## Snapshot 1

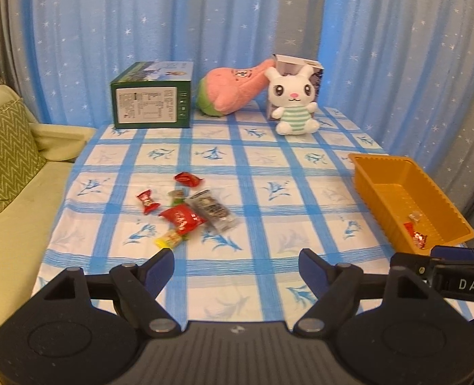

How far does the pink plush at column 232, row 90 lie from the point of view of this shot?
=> Maybe 25.2 inches.
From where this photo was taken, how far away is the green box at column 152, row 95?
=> It's 22.0 inches away.
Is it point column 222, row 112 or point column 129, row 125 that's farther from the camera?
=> The farther one is point column 222, row 112.
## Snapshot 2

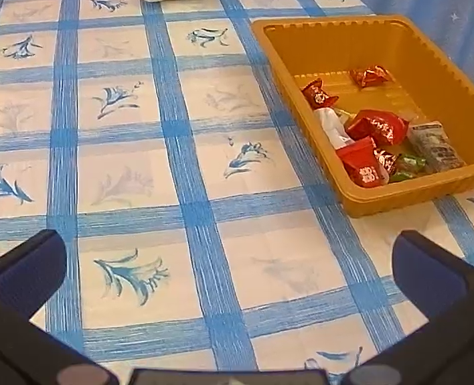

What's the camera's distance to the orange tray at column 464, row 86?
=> About 19.6 inches from the camera.
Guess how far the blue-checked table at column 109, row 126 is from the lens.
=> Depth: 19.6 inches.
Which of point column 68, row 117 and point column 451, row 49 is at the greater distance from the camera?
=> I think point column 451, row 49.
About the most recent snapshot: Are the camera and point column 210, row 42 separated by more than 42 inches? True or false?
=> False.
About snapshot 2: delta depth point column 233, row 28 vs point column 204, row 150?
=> About 6.0 inches further away.
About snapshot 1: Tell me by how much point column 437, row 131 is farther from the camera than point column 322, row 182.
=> Point column 437, row 131 sits 14.1 inches further back.
